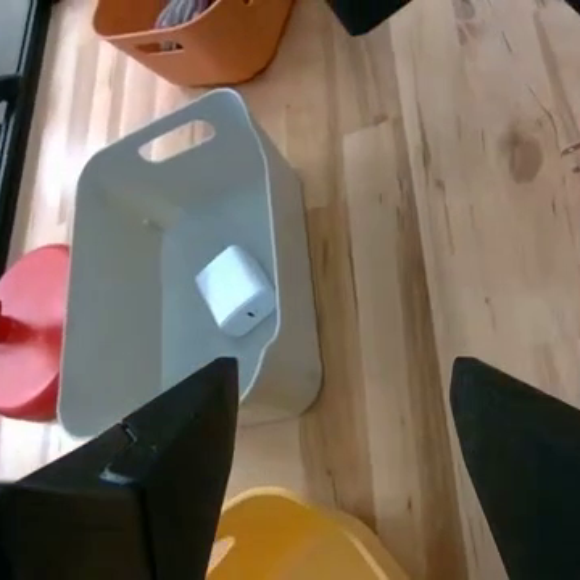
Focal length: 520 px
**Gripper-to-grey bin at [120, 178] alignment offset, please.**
0.146 meters left, 0.007 meters up

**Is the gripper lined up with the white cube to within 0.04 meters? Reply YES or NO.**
NO

